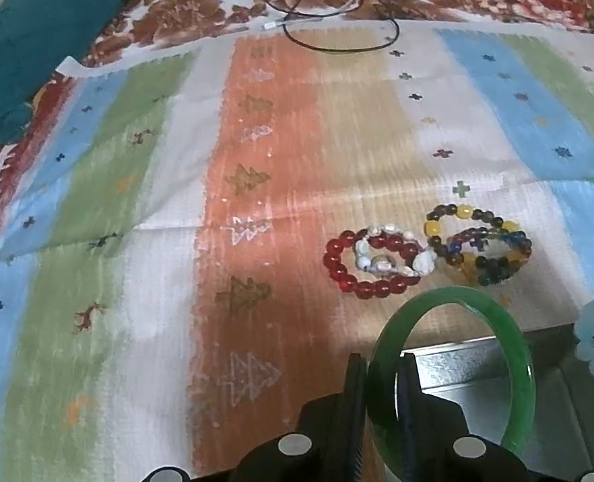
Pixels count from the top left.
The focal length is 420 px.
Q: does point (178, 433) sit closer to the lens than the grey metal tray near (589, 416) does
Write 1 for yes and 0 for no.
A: 0
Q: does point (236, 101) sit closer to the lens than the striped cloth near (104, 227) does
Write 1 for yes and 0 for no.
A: 0
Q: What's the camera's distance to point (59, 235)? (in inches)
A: 14.9
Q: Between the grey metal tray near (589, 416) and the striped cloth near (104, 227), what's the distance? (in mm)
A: 423
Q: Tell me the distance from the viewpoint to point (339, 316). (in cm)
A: 28.5
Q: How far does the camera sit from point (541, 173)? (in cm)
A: 35.2
